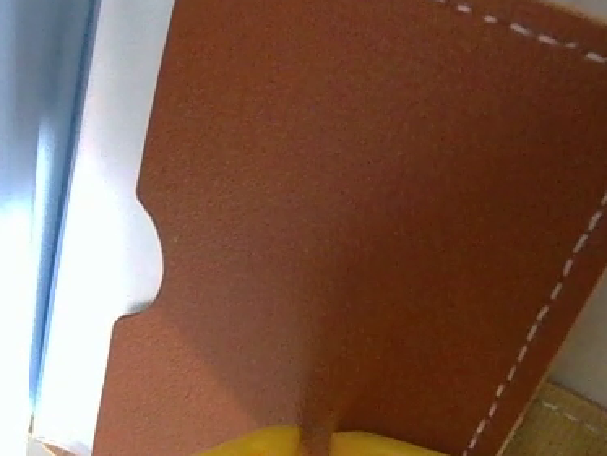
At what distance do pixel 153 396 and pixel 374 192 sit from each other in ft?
0.173

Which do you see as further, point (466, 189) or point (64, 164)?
point (64, 164)

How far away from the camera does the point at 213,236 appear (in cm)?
8.9

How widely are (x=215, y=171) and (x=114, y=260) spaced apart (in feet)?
0.082

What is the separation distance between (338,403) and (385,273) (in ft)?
0.069

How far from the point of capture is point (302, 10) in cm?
7.5

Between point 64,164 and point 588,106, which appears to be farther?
point 64,164

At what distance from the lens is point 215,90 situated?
0.083 meters

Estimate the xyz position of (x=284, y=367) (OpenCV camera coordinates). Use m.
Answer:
(-0.003, 0.020, 0.090)

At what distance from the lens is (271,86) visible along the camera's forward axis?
0.079 metres

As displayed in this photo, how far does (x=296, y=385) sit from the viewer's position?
90 millimetres

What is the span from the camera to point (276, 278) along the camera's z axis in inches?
3.41

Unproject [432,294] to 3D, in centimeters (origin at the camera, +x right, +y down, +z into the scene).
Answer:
(1.6, 0.8, 7.7)

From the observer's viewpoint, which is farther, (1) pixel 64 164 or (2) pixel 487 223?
(1) pixel 64 164

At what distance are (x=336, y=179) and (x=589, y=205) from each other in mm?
29

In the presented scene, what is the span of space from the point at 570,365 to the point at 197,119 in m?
0.057

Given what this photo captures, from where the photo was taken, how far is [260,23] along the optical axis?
0.254ft

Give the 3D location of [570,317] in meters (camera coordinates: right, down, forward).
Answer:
(0.030, 0.010, 0.071)

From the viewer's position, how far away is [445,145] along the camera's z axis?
0.071m

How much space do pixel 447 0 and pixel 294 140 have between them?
0.080 feet

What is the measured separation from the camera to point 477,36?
67mm
